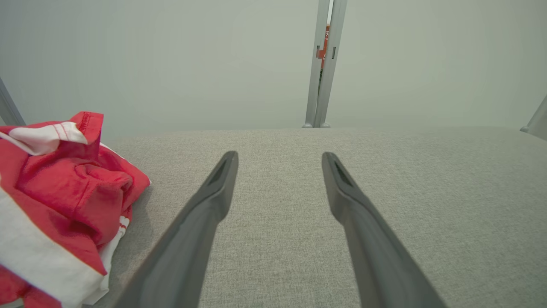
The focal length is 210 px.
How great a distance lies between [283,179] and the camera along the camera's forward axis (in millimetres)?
290

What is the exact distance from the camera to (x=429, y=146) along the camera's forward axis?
387 mm

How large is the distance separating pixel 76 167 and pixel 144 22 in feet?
1.853

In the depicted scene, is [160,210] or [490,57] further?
[490,57]

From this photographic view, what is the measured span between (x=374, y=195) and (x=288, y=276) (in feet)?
0.505

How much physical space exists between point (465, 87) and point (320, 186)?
0.839 m

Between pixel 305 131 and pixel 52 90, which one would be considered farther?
pixel 52 90

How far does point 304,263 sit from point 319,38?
0.617 meters

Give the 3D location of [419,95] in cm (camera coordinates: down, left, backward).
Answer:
(-18.7, -53.2, -74.1)

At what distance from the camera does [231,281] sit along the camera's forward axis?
18.1 cm

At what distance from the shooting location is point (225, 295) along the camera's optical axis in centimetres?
17.2

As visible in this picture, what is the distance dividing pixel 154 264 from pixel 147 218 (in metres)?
0.216

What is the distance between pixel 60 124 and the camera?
17.1cm

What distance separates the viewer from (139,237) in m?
0.213

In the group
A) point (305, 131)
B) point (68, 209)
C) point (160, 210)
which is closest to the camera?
point (68, 209)

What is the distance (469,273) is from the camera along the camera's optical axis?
0.190m

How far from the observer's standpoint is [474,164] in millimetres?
338

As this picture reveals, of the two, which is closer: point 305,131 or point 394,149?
point 394,149

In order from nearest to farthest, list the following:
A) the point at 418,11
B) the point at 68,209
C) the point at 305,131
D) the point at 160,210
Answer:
the point at 68,209 → the point at 160,210 → the point at 305,131 → the point at 418,11

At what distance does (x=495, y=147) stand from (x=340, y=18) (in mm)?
492

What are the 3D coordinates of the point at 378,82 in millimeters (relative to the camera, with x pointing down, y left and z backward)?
(-220, -360, -703)

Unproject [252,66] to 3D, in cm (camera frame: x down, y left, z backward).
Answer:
(-24.8, 6.1, -63.9)

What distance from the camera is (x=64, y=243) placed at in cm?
13.1
